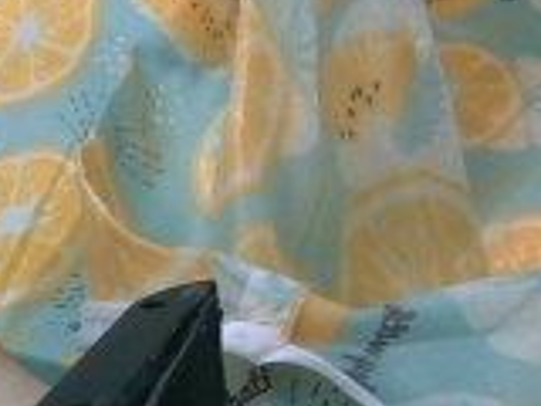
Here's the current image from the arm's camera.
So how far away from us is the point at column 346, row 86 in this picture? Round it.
Depth: 0.18 metres.
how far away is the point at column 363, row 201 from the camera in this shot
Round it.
About 0.18 metres.
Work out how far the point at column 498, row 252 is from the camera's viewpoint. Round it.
0.20 metres, roughly.
